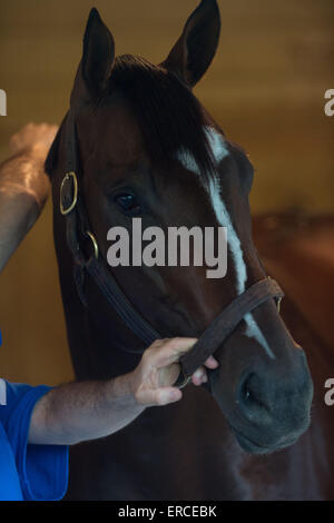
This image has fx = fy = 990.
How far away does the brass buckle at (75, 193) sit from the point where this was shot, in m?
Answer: 1.44
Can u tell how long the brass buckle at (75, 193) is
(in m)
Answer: 0.06
